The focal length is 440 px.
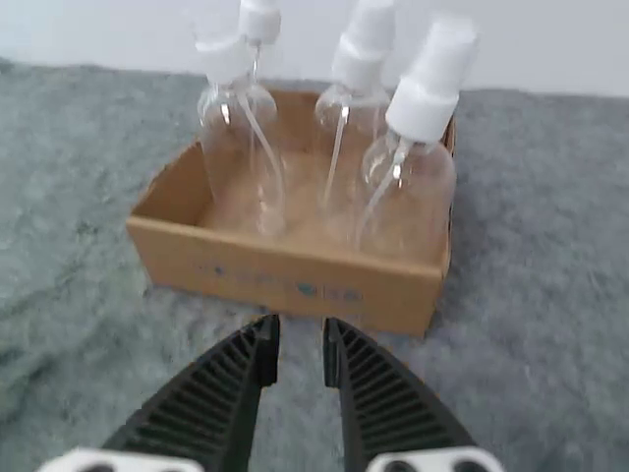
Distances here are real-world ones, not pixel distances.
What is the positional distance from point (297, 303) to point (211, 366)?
126 millimetres

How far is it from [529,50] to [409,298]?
0.316 metres

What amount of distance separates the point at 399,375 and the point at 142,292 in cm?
19.1

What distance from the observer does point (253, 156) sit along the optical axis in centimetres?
24.3

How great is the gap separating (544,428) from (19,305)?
27.3 cm

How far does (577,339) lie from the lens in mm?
227

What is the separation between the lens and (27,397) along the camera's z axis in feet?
0.674

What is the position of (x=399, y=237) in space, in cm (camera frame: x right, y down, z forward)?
(3.6, 0.0, 20.7)

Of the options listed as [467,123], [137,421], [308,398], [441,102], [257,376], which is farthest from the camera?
[467,123]

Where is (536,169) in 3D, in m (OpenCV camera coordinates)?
(0.160, -0.050, 0.335)

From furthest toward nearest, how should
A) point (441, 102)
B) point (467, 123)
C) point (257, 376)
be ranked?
point (467, 123) → point (441, 102) → point (257, 376)

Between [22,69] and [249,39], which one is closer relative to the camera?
[249,39]

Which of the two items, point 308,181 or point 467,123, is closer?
point 308,181

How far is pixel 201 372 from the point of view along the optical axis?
0.100 meters

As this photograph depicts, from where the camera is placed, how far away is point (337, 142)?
0.244 meters

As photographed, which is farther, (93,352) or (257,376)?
(93,352)

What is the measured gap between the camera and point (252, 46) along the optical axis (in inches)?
9.78

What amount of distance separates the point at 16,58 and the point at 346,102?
0.454 meters

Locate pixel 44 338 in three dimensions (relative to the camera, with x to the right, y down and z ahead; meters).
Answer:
(-0.144, 0.053, 0.229)

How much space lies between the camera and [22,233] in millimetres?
287

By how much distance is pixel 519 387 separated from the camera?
0.681 feet

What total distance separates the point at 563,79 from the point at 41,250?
0.452 meters

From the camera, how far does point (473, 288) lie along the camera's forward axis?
25.2 centimetres
